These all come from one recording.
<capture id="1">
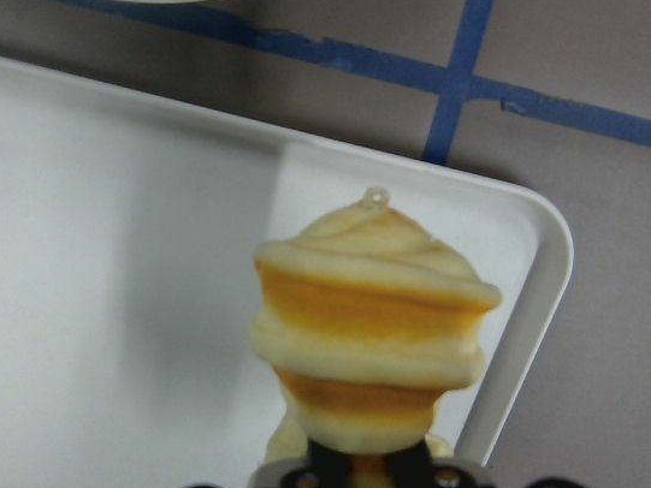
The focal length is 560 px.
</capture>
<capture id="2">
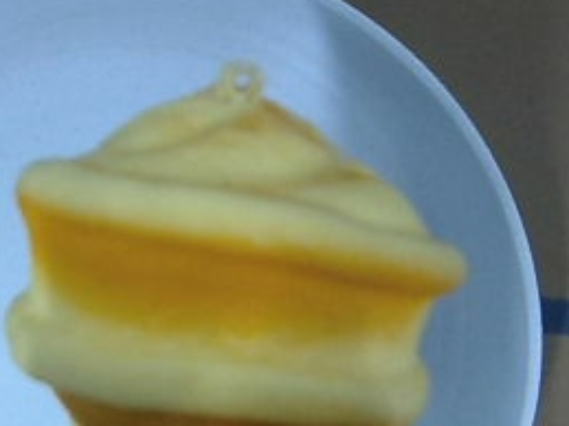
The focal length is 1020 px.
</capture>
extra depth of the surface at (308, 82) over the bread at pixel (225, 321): 12.7 cm.
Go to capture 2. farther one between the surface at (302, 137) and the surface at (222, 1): The surface at (222, 1).
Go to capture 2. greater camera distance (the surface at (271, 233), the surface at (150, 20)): The surface at (150, 20).
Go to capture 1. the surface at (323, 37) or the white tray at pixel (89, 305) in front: The surface at (323, 37).
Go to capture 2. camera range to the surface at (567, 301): 27.8 cm.
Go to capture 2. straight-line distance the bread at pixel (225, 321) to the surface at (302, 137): 2.8 cm.
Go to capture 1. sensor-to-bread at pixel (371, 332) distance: 12.9 cm.
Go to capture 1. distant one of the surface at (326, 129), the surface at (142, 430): The surface at (142, 430).
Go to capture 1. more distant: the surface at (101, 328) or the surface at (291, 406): The surface at (101, 328).
